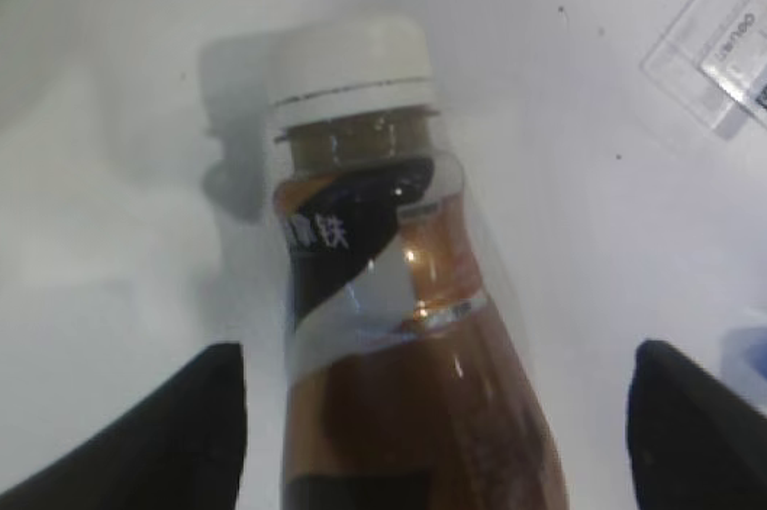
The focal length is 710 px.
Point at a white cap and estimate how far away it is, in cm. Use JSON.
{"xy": [364, 63], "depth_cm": 12.7}
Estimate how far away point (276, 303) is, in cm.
17.0
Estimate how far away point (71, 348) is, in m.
0.17
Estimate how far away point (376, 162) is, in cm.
12.8
